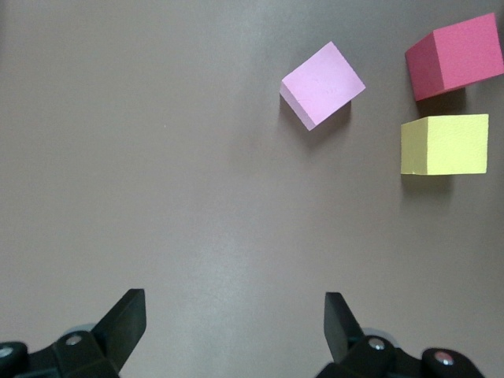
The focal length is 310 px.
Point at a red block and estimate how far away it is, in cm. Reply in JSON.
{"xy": [456, 55], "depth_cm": 30.2}
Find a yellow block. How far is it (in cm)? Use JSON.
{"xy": [442, 143], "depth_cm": 30.7}
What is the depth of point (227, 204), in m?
0.387
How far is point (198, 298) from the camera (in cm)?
40.0
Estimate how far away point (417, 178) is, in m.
0.373
